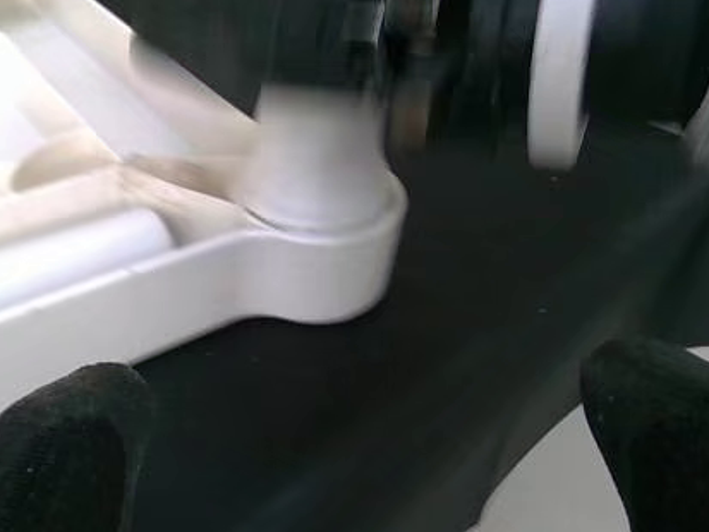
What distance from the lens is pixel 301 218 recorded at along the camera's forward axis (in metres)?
0.214

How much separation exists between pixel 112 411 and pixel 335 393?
144 millimetres

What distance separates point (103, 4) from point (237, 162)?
26.9cm

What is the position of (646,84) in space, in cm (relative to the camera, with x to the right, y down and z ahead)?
(6.3, -3.9, 15.7)

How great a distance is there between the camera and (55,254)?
21.4 cm

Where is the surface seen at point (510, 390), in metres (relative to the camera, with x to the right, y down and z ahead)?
(0.054, 0.044, 0.247)

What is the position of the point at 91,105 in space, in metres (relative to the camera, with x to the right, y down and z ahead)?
(-0.123, -0.074, 0.327)

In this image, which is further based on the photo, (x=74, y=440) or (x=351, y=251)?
(x=351, y=251)

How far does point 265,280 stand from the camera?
23.0 centimetres

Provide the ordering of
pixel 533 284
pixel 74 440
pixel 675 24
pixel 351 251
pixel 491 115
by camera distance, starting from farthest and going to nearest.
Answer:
pixel 533 284 > pixel 351 251 > pixel 491 115 > pixel 675 24 > pixel 74 440

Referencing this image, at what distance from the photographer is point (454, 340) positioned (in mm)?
246

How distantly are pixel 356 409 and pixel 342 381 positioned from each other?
0.011 meters

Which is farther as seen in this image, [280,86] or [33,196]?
[33,196]

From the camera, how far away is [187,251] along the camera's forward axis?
0.701ft

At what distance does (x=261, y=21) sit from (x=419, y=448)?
134 mm

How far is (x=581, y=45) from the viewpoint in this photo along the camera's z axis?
0.153 meters

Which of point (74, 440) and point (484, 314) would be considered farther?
point (484, 314)

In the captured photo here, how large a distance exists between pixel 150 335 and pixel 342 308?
0.210ft

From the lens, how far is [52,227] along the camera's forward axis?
0.230 metres

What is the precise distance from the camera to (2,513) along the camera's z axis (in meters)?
0.062

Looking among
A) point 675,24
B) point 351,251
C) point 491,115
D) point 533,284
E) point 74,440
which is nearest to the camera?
point 74,440

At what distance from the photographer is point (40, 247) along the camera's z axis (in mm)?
215
